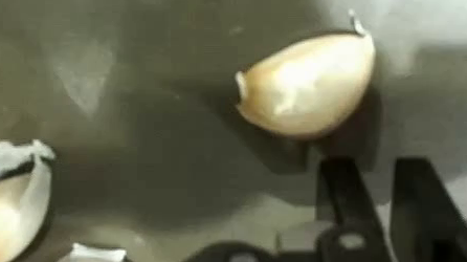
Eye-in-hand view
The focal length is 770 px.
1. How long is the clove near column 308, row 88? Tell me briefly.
Roughly 3 centimetres.
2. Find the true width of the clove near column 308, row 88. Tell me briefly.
Something like 2 centimetres.
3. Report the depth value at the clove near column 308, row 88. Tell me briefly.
16 centimetres.
